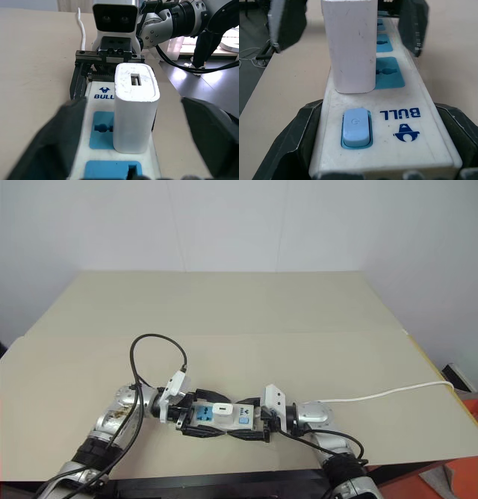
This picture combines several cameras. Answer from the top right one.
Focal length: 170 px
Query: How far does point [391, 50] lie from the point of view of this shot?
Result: 0.119 metres.
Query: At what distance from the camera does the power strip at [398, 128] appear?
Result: 0.071 metres.
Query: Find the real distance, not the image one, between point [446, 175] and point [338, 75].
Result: 0.062 metres.
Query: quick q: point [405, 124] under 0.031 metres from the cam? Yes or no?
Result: No.
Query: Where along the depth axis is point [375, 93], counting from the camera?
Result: 0.087 metres.
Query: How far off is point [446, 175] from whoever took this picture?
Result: 0.061 metres.
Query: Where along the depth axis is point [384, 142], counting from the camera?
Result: 0.066 metres.
